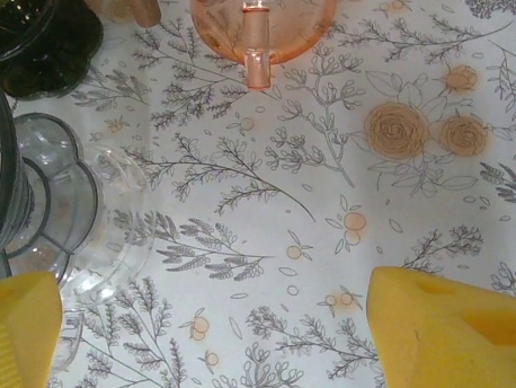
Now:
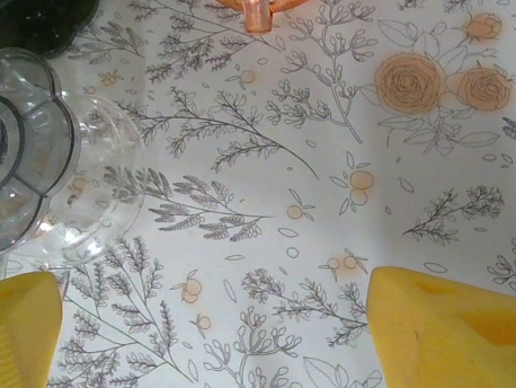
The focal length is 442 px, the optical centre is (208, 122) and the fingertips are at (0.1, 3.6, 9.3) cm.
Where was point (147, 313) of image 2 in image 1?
[157, 351]
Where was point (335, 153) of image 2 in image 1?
[329, 197]
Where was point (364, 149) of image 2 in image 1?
[356, 192]
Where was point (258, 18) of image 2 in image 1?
[259, 77]
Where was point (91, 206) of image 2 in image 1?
[103, 249]
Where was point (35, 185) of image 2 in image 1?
[62, 243]
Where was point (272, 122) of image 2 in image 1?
[270, 167]
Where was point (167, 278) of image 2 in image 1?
[176, 316]
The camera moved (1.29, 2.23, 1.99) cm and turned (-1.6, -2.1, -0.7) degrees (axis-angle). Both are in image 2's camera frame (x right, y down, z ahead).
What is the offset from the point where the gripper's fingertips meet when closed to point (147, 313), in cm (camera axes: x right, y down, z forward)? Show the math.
Same point in image 1: (157, 351)
Lens distortion: small
Without the rotation = (157, 351) rotated by (1.6, 2.1, 0.7) degrees = (171, 334)
Disparity in x = 171 - 147 = 24 px
Pixels from centre = 171 - 208 = -37 px
Depth = (focal length * move right - pixels from centre * move ahead) / disparity = (442 * 1.29 - (-37) * 1.99) / 24 = (570.18 - (-73.63)) / 24 = 643.81 / 24 = 26.8 cm
Right of the camera = (x - centre x) * depth / focal length = (147 - 208) * 26.8 / 442 = -3.7 cm
Down from the camera = (y - centre y) * depth / focal length = (313 - 122) * 26.8 / 442 = 11.6 cm
From the fingertips = (right, down, depth) - fingertips = (-3.7, 11.6, 26.8) - (0.1, 3.6, 9.3) = (-3.8, 8.0, 17.5) cm
Between the fingers? no
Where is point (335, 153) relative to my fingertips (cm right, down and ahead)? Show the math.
Same point in image 1: (329, 197)
Lens distortion: small
Without the rotation = (329, 197) rotated by (1.6, 2.1, 0.7) degrees = (345, 187)
Disparity in y = 187 - 153 = 34 px
Pixels from centre = 187 - 122 = 65 px
Depth = (focal length * move down - pixels from centre * move ahead) / disparity = (442 * 2.23 - 65 * 1.99) / 34 = (985.66 - 129.35) / 34 = 856.31 / 34 = 25.2 cm
Right of the camera = (x - centre x) * depth / focal length = (335 - 208) * 25.2 / 442 = 7.2 cm
Down from the camera = (y - centre y) * depth / focal length = (153 - 122) * 25.2 / 442 = 1.8 cm
From the fingertips = (right, down, depth) - fingertips = (7.2, 1.8, 25.2) - (0.1, 3.6, 9.3) = (7.1, -1.8, 15.9) cm
Between the fingers? no
